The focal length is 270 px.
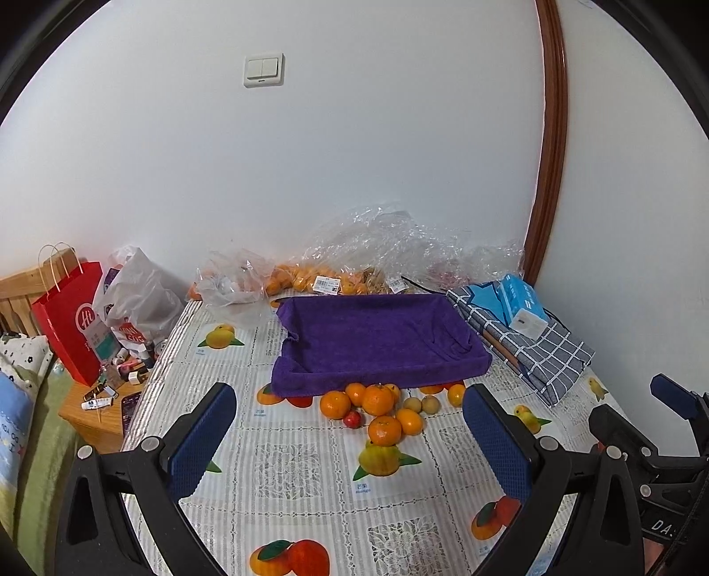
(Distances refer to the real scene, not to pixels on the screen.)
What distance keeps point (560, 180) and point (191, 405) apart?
3.397ft

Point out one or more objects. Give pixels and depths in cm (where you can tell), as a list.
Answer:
- red paper bag [71,319]
- small red fruit [352,419]: 33.0 cm
- blue tissue pack [523,304]: 48.3 cm
- purple cloth-lined tray [377,339]: 49.1 cm
- white plastic bag [132,305]: 47.9 cm
- checked cloth [531,349]

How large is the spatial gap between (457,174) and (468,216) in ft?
0.398

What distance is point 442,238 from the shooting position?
676mm

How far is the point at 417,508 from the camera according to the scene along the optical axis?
240mm

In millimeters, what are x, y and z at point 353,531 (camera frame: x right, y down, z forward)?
(4, 238, 217)

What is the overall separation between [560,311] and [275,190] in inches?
34.14

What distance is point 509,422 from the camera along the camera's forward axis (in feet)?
0.252

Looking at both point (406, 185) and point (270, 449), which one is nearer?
point (270, 449)

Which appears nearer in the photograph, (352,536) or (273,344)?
(352,536)

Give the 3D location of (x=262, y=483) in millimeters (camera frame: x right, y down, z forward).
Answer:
(-101, 204, 255)

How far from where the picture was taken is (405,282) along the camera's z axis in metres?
0.620

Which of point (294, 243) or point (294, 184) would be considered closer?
point (294, 184)

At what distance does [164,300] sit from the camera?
22.12 inches

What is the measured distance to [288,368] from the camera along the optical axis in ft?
1.198

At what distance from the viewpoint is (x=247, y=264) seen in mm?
456

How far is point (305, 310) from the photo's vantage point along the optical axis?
0.521m

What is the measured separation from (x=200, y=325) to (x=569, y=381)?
2.378ft
